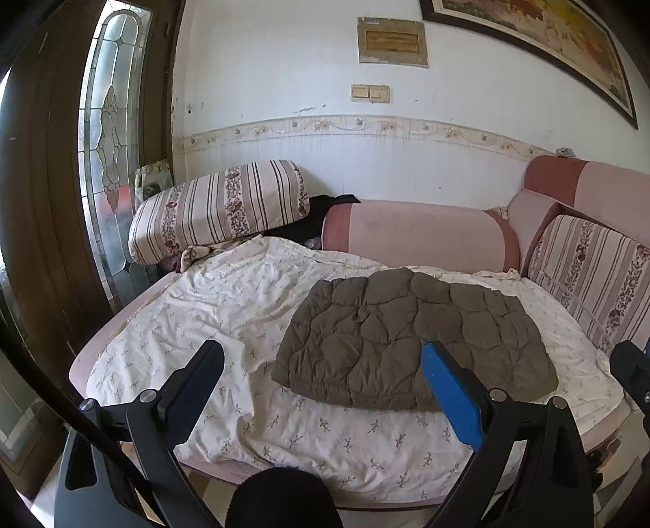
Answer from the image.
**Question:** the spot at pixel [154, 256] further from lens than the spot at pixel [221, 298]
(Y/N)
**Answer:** Y.

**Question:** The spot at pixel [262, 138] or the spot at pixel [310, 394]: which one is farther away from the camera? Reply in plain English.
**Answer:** Of the spot at pixel [262, 138] and the spot at pixel [310, 394], the more remote from the camera is the spot at pixel [262, 138].

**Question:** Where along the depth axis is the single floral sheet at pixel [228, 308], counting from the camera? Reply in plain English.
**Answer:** The photo places the single floral sheet at pixel [228, 308] at a depth of 61.8 cm.

